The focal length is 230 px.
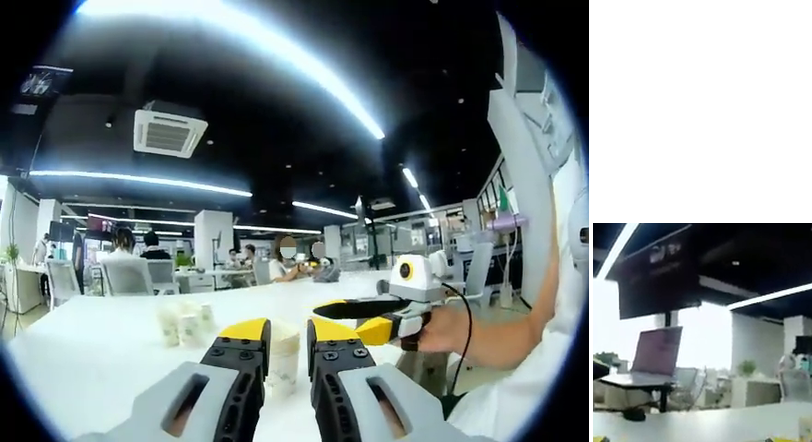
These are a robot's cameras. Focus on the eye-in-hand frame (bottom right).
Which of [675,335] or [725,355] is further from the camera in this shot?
[725,355]

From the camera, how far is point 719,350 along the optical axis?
19.257ft

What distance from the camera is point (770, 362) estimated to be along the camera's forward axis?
20.248 feet

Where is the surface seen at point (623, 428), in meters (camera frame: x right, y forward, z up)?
(-0.210, 0.558, -0.261)

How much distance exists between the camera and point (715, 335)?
5.883m

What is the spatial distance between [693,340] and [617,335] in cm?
184.5

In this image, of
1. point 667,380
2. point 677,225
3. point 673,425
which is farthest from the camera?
point 677,225

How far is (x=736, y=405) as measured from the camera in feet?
14.378

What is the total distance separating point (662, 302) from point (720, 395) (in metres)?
4.043

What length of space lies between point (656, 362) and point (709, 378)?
3.804 metres

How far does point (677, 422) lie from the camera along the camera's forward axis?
691 millimetres

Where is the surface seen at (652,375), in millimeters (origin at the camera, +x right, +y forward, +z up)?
(-236, 1050, -202)

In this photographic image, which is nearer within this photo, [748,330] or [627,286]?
[627,286]

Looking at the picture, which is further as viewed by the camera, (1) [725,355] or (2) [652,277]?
(1) [725,355]

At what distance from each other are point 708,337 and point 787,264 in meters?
2.768

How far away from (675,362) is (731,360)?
5.081m

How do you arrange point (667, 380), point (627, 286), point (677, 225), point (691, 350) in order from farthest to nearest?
1. point (691, 350)
2. point (677, 225)
3. point (627, 286)
4. point (667, 380)

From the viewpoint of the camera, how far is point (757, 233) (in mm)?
3057

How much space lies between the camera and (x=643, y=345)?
1199 millimetres

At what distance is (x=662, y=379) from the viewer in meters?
0.956

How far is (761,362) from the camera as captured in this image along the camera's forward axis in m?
6.090

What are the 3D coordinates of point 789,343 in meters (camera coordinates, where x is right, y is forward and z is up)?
(2.434, 6.073, -0.305)

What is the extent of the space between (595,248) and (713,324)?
11.341 feet
